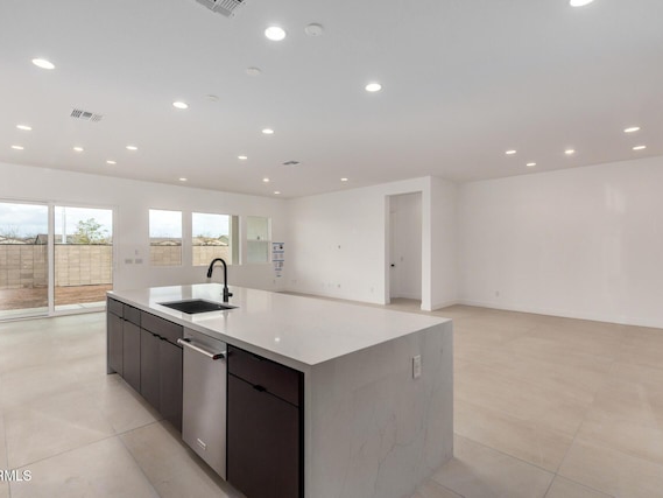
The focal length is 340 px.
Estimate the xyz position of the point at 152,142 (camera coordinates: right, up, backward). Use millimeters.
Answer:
(-2501, 1474, -4669)

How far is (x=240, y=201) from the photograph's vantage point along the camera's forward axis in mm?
9187

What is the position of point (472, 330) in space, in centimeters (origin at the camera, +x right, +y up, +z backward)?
(219, -127, -539)

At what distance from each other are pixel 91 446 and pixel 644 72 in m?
5.09

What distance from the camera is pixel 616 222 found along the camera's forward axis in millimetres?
6011

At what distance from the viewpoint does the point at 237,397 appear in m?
1.70

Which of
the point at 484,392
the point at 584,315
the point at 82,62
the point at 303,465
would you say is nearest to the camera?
the point at 303,465

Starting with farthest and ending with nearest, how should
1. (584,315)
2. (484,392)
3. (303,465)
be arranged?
(584,315), (484,392), (303,465)

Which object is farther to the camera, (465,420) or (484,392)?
(484,392)

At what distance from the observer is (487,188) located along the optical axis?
24.7ft

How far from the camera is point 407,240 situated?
9.03 meters

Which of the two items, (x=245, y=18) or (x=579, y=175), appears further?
(x=579, y=175)

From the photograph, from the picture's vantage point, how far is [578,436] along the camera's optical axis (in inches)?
95.4

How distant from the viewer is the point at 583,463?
2.12m

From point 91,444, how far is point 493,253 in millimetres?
7351

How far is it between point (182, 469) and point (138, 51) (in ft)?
9.38

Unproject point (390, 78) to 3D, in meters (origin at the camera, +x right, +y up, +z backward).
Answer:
(0.51, 1.47, -2.97)

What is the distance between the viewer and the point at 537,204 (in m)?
6.85

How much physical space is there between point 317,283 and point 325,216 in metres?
1.88

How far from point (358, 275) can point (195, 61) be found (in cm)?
642

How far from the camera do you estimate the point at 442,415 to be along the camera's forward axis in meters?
2.04

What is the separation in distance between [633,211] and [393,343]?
21.0 feet

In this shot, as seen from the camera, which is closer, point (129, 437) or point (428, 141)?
point (129, 437)
